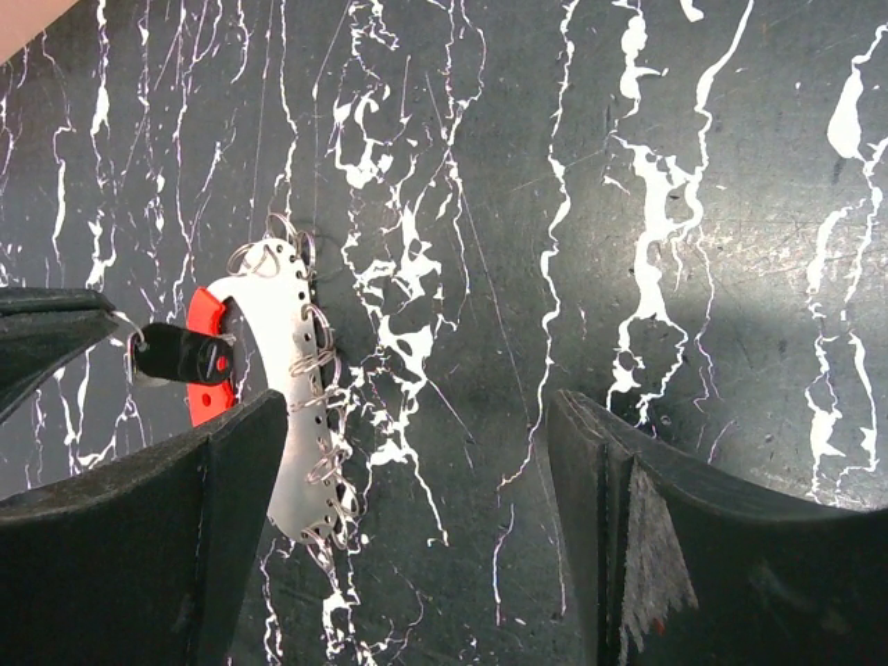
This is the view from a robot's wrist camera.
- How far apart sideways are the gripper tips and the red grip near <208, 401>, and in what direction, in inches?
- Left by 4.6 inches.
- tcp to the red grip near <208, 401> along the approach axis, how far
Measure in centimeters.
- 7.9 centimeters.
